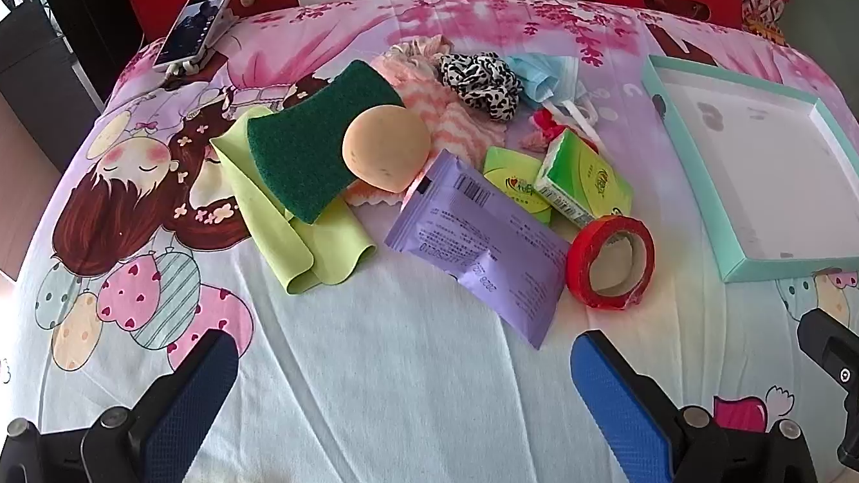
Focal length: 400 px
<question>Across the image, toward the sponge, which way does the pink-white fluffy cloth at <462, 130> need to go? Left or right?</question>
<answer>left</answer>
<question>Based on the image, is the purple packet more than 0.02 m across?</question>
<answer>yes</answer>
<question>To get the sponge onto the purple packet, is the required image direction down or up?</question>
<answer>down</answer>
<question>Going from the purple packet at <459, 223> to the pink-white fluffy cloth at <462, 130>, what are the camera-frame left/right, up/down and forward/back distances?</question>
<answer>right 0.012 m / up 0.060 m / forward 0.060 m</answer>
